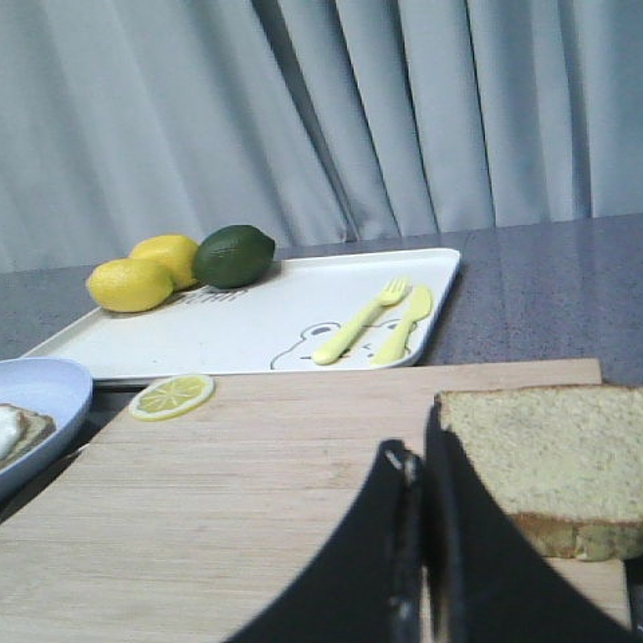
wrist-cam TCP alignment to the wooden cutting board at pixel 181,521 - left 12 cm / down 15 cm
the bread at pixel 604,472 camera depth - 30 cm
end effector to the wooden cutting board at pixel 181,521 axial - 18 cm
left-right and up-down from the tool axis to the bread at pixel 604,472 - right 9 cm / down 11 cm
